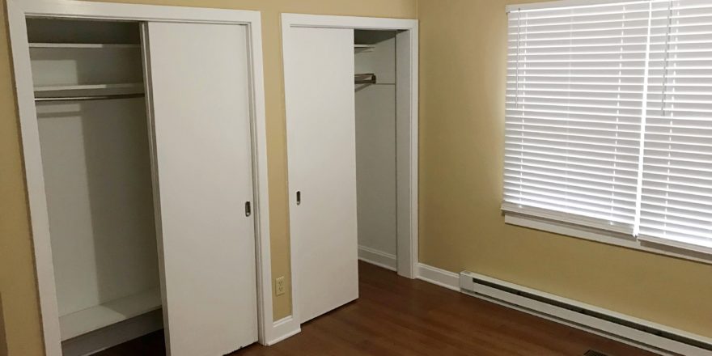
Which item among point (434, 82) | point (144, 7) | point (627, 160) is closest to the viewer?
point (144, 7)

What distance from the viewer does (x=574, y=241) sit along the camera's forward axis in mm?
3977

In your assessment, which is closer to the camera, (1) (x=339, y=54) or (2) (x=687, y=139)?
(2) (x=687, y=139)

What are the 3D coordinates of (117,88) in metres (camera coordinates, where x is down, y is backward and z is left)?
(-0.50, -3.57, 1.34)

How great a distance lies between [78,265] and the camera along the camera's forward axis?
382 cm

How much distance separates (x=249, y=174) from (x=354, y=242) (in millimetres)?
1078

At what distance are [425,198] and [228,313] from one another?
179 cm

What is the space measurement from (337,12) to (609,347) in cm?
262

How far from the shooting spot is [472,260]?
4578 millimetres

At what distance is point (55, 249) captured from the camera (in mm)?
3713

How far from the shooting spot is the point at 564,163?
12.9 feet

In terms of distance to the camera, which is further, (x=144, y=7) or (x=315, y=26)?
(x=315, y=26)

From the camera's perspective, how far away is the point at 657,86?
11.4 feet

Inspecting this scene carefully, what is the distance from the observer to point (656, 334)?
3631mm

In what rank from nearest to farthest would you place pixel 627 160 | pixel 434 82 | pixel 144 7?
1. pixel 144 7
2. pixel 627 160
3. pixel 434 82

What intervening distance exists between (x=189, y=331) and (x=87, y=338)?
723 millimetres

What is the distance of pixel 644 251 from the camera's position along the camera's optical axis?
12.1ft

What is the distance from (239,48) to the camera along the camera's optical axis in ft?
11.7

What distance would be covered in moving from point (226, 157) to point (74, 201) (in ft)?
3.21

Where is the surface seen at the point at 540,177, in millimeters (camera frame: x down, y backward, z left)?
(-3, -4086, -1180)

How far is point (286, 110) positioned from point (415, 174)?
1.36 metres

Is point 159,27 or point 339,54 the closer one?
point 159,27

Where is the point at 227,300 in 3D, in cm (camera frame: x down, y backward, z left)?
(71, -372, 75)
